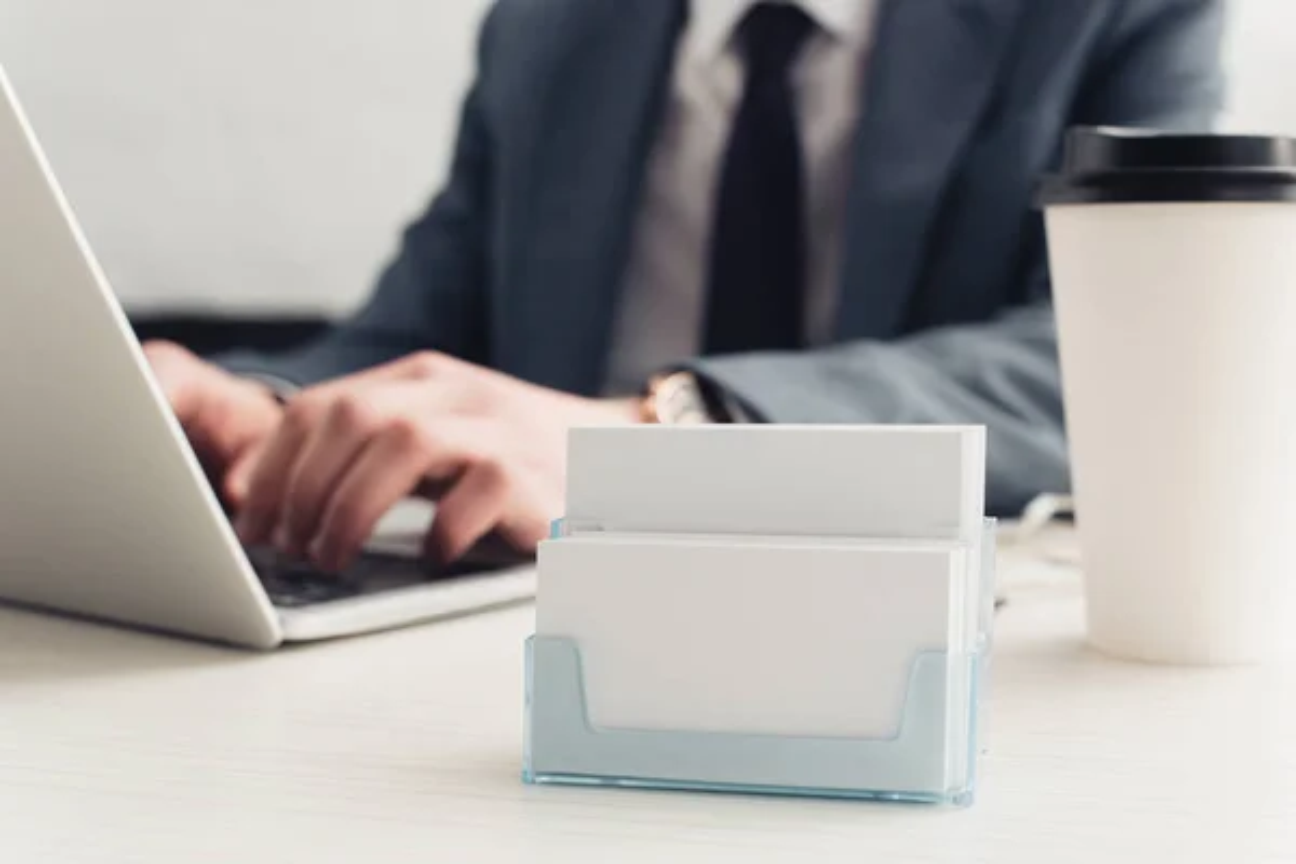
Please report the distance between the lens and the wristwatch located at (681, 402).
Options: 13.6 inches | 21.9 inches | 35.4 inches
35.4 inches
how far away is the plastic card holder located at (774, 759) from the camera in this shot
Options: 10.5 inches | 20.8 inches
20.8 inches
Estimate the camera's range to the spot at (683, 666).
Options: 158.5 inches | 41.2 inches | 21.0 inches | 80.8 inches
21.0 inches
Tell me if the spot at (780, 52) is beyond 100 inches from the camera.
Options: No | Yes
No
